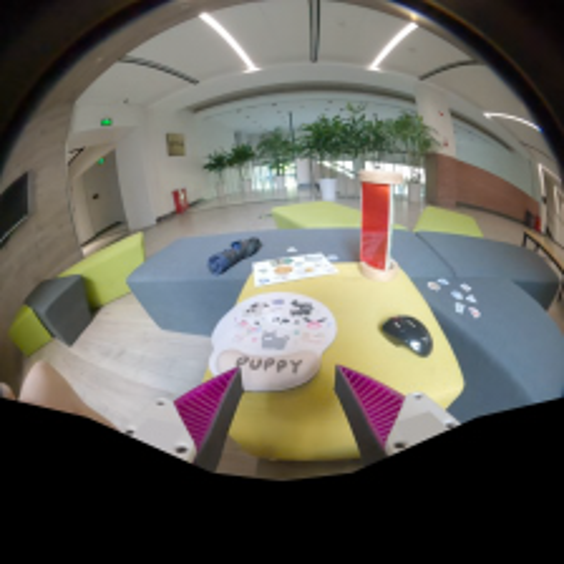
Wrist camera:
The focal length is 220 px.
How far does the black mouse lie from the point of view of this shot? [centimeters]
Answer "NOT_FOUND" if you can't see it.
30.6 cm
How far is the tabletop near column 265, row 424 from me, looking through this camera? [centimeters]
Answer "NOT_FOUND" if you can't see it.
26.5 cm
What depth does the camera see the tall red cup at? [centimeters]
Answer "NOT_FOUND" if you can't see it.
45.0 cm
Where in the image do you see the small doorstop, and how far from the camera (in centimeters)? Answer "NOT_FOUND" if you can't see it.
NOT_FOUND
